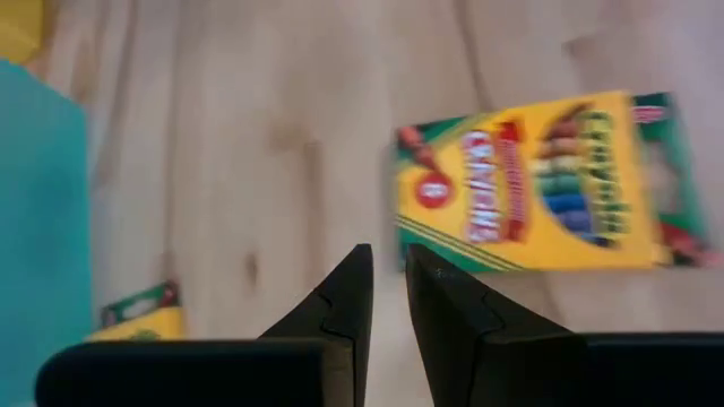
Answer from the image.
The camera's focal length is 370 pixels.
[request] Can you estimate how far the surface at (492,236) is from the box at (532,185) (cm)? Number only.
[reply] 2.6
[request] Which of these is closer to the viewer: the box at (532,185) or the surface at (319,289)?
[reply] surface at (319,289)
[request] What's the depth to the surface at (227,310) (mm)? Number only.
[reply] 208
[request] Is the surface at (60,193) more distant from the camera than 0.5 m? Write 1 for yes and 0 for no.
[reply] 0
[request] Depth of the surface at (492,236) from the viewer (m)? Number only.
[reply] 0.152
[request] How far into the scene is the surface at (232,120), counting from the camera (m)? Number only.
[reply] 0.248
